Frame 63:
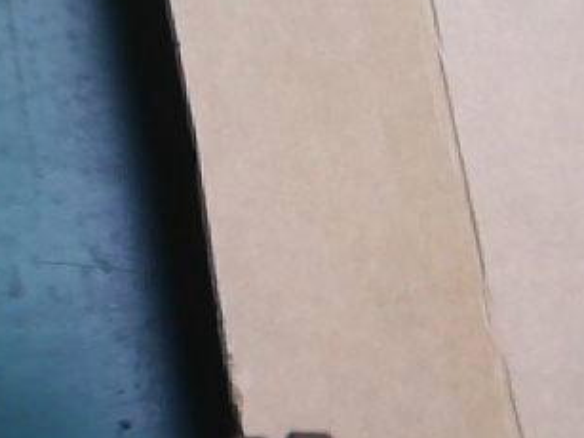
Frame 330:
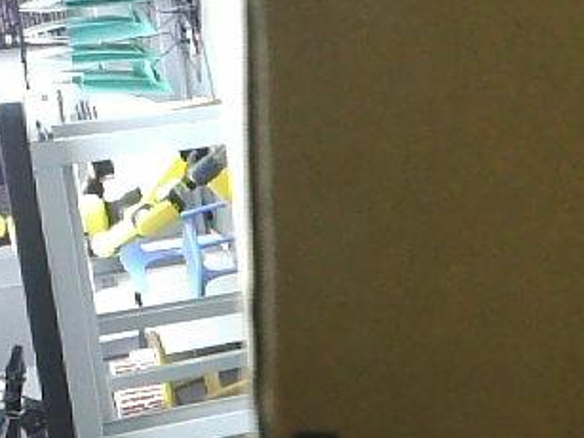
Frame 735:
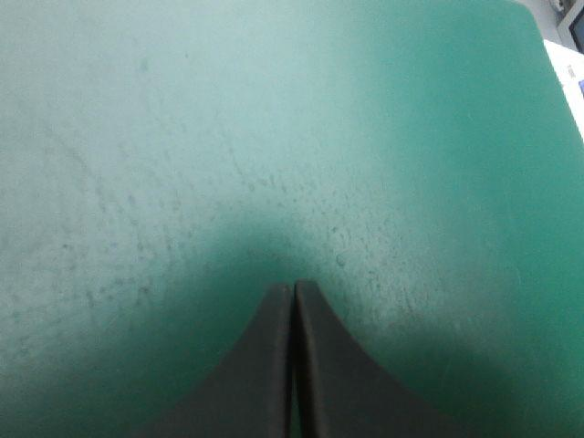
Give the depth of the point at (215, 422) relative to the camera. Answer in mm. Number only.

61

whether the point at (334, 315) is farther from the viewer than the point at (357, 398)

yes

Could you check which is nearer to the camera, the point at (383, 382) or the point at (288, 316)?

point at (383, 382)

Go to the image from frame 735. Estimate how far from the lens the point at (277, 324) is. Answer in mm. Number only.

92

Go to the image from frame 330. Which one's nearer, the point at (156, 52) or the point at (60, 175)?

point at (60, 175)

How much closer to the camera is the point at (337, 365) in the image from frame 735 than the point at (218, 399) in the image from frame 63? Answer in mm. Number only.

170

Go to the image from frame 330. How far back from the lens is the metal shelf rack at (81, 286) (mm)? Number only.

1784

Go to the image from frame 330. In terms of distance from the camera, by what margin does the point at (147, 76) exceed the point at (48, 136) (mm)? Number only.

1889

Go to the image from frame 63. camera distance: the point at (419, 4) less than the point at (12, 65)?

no

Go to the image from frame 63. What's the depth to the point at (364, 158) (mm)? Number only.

270

